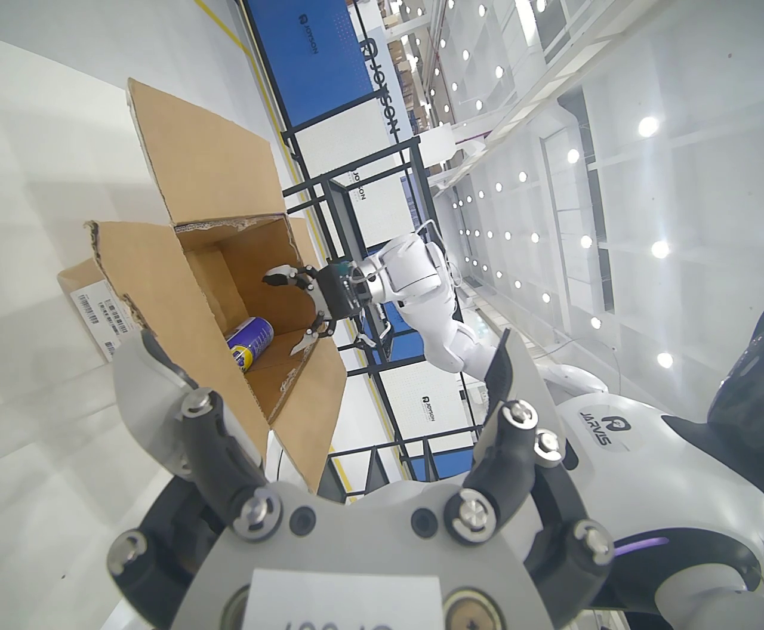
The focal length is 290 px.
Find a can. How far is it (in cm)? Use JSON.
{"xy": [250, 339], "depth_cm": 48.1}
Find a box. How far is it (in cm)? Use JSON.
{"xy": [222, 173], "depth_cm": 33.5}
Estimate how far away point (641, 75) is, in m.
2.983
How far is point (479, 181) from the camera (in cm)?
586.5
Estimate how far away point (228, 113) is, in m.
2.038
